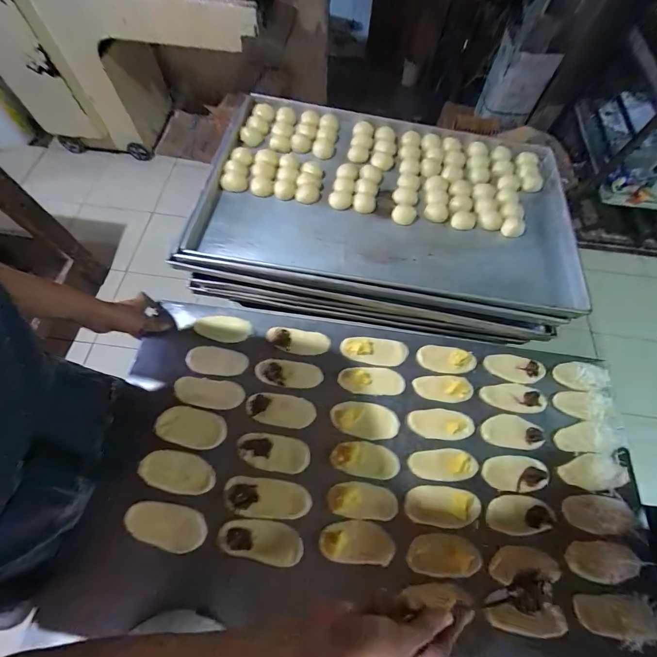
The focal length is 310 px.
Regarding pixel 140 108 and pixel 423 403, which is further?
pixel 140 108

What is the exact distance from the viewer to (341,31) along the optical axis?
2.073 m

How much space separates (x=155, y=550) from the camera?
1.521 feet

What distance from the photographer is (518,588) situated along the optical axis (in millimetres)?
327

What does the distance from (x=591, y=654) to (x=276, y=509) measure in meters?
0.482

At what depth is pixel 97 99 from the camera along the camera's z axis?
1.435 m

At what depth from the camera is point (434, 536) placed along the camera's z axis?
0.480m

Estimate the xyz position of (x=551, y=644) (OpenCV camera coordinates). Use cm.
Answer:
(31.4, 44.4, 43.9)

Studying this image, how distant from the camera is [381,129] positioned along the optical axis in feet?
2.337

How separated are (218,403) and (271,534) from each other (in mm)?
219

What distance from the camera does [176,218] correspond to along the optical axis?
171.5 centimetres

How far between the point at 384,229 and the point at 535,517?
21.95 inches

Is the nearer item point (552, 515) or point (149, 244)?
point (552, 515)

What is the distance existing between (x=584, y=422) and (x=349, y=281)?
0.484 meters

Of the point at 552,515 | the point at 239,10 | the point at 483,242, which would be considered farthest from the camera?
the point at 239,10

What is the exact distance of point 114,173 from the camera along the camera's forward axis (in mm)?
1703

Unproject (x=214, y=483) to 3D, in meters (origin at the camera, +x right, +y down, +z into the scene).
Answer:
(-0.181, 0.246, 0.496)

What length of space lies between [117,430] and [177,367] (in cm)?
13.1

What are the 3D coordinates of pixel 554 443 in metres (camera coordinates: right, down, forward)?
(0.390, 0.198, 0.541)

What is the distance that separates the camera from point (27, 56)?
1.233m

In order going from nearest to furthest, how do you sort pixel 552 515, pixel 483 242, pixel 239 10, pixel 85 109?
pixel 552 515
pixel 483 242
pixel 239 10
pixel 85 109

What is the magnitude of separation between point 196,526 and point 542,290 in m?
0.688

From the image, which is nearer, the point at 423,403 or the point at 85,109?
the point at 423,403
